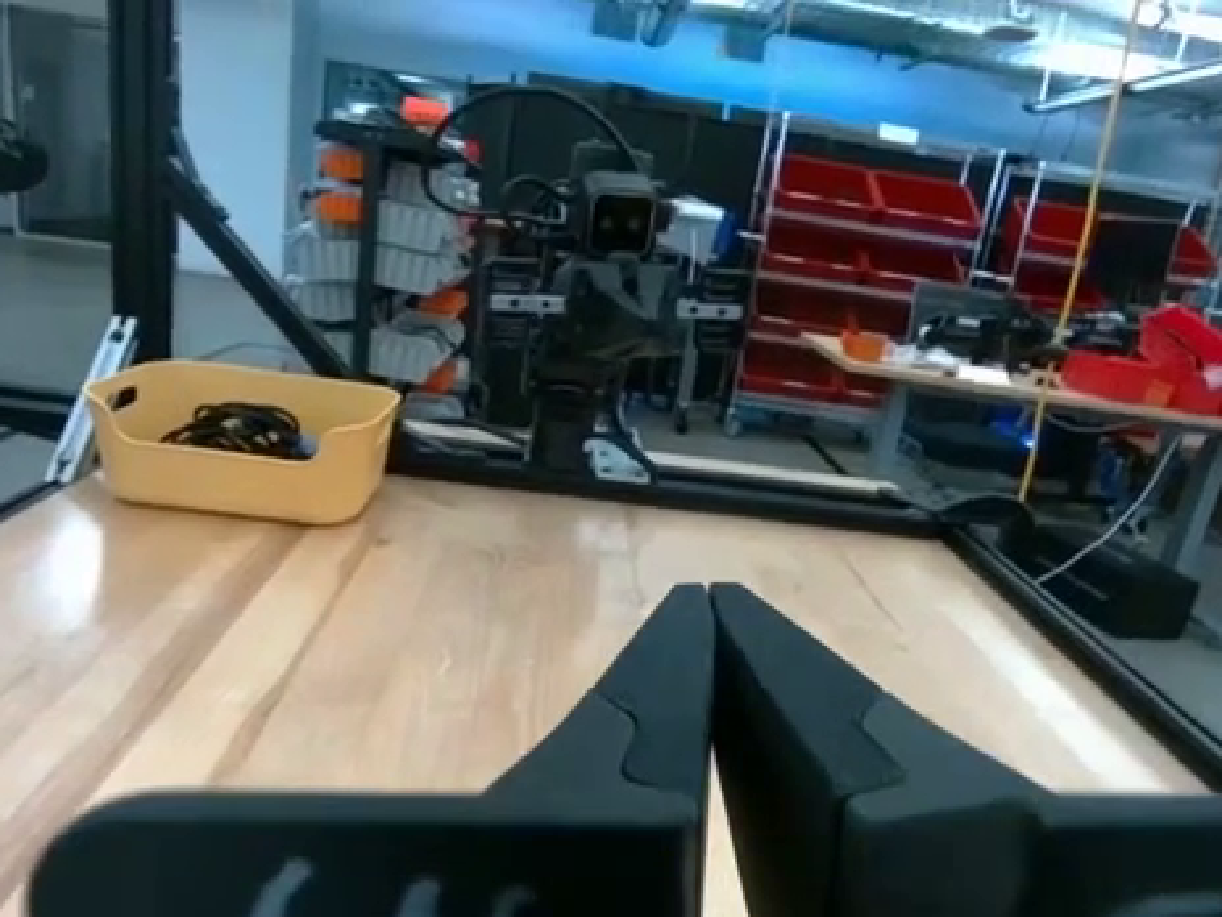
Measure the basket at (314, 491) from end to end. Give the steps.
True span ~ 18.6 cm
Edges: (97, 423), (382, 458)
Span in pixels = sqrt((382 - 97)**2 + (458 - 423)**2) = 287 px
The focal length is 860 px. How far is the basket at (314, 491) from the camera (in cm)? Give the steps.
Distance from the camera = focal length * true span / span in pixels = 860 * 18.6 / 287 = 55.7 cm
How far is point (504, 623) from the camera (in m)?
0.51
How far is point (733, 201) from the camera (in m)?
4.14
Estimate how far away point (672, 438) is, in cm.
396.4
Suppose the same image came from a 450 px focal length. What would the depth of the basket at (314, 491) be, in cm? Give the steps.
Distance from the camera = focal length * true span / span in pixels = 450 * 18.6 / 287 = 29.2 cm
